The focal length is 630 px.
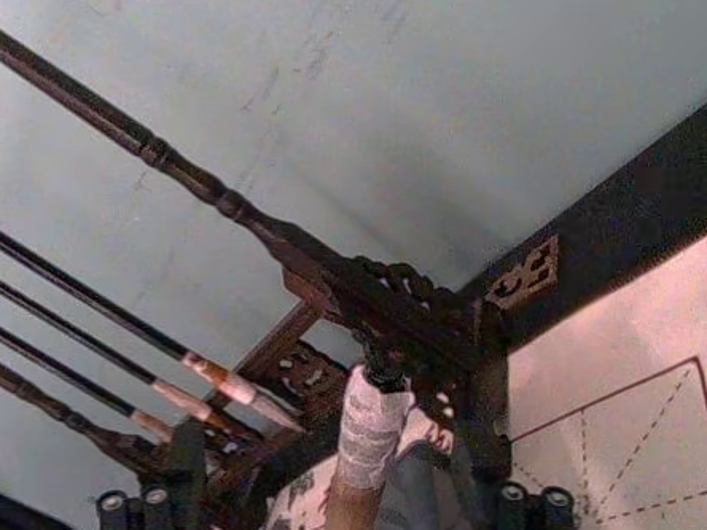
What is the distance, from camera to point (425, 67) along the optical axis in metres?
0.336

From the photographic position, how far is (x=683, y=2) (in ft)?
0.953

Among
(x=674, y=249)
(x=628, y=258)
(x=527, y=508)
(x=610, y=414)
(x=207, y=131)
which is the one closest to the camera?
(x=527, y=508)

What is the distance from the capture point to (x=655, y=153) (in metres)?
0.326

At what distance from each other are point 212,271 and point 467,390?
25.0cm

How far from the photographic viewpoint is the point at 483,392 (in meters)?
0.300

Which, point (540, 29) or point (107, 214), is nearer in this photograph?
point (540, 29)

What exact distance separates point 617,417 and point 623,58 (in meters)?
0.175

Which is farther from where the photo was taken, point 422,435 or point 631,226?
point 422,435

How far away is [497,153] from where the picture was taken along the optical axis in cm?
36.1

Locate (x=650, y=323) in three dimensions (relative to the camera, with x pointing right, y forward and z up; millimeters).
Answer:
(117, 258, -23)

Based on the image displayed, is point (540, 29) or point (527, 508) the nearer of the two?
point (527, 508)

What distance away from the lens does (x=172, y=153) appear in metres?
0.270

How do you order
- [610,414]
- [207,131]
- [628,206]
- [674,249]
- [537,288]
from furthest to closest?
[207,131], [537,288], [628,206], [674,249], [610,414]

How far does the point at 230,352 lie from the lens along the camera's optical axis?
0.544 m

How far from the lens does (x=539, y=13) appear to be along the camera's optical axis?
12.05 inches

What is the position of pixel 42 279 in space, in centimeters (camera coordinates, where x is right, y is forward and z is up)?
(-27.6, 53.3, -1.3)

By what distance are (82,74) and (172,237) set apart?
13.6cm

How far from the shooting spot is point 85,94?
0.844 feet

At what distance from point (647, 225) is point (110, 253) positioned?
1.258ft

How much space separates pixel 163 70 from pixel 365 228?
16.2 centimetres

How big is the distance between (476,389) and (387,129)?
15.6 centimetres

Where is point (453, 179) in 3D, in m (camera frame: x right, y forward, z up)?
(0.059, 0.379, 0.052)
